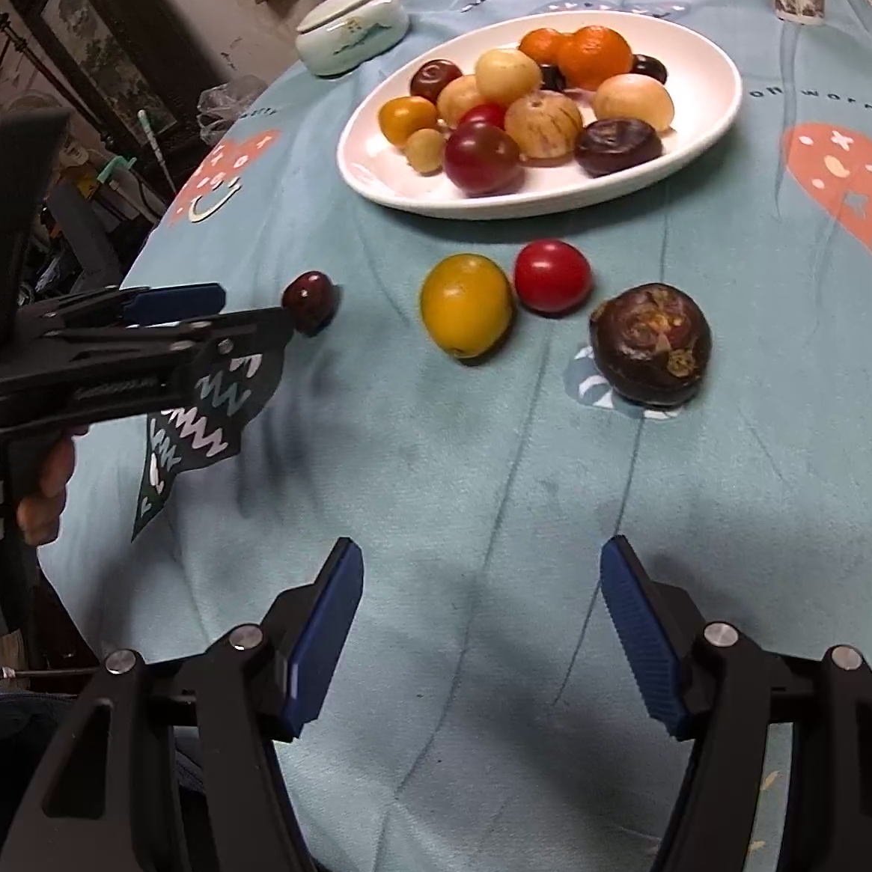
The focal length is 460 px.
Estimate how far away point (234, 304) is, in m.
0.26
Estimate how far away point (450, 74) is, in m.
0.24
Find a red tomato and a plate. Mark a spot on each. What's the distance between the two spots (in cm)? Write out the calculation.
Red tomato: at (555, 278), depth ≈ 17.1 cm
Plate: at (704, 86), depth ≈ 19.3 cm
Gap in the image plane ≈ 17.8 cm
Depth gap = 19.3 − 17.1 = 2.2 cm
Total distance = √(gap in the image plane² + depth gap²) = √(17.8² + 2.2²) = 17.9 cm
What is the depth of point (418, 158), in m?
0.23
